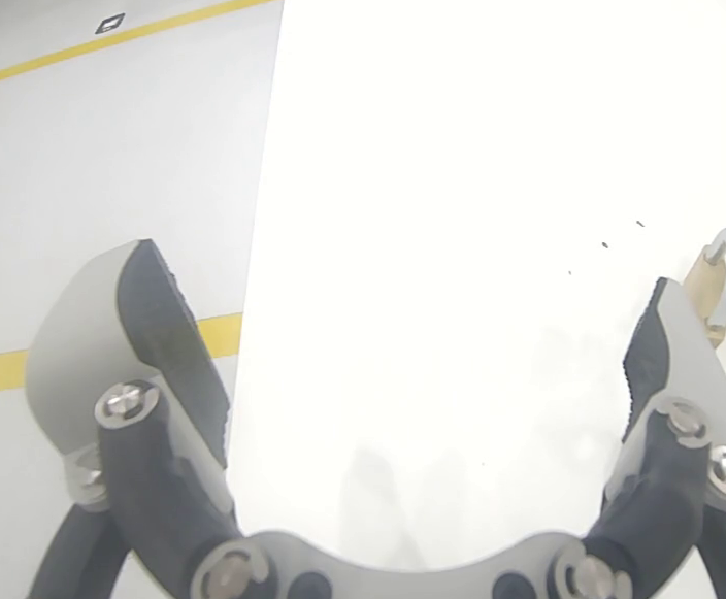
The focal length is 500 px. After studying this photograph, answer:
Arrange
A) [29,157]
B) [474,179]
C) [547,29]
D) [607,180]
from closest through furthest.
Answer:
[607,180] < [474,179] < [547,29] < [29,157]

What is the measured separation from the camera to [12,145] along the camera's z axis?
1849 mm

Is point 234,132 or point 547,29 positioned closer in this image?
point 547,29

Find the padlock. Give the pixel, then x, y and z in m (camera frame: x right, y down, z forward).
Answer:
(725, 287), at (0.137, -0.004, 0.170)

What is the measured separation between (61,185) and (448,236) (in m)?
1.724

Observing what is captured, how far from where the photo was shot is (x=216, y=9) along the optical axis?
193.8 cm

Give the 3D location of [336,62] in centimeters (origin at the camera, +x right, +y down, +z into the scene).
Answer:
(-2.1, -18.4, 37.4)

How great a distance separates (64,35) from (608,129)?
2673 mm

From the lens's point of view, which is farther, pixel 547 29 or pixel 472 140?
pixel 547 29

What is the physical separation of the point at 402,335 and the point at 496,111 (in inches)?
6.45

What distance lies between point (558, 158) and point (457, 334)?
0.410ft

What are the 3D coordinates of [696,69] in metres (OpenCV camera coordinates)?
(0.211, -0.146, 0.276)

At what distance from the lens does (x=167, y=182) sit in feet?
4.845

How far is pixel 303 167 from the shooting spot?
0.328 metres

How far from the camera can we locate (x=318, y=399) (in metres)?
0.249

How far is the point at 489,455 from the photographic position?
0.699 feet

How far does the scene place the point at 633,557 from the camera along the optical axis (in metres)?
0.068

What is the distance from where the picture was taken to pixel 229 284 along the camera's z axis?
1222 mm
